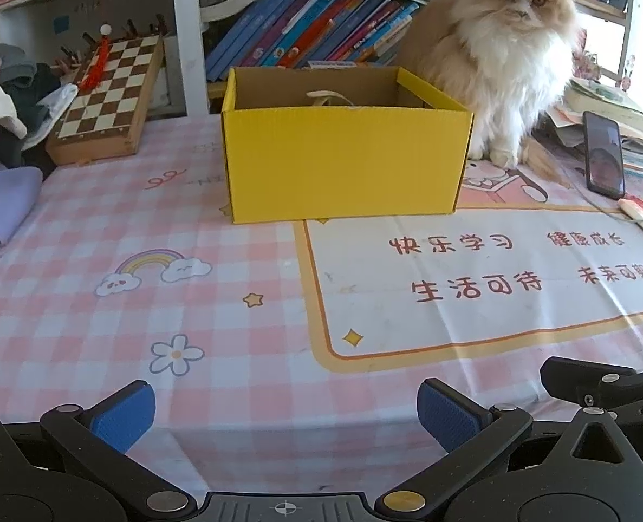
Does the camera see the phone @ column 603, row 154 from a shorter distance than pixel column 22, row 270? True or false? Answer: false
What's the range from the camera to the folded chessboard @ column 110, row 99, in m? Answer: 0.530 m
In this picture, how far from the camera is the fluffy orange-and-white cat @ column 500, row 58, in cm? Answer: 42.8 cm
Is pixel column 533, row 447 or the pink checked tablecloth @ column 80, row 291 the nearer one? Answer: pixel column 533, row 447
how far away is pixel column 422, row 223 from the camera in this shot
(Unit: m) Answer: 0.408 m
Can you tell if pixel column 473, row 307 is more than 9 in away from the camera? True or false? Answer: true
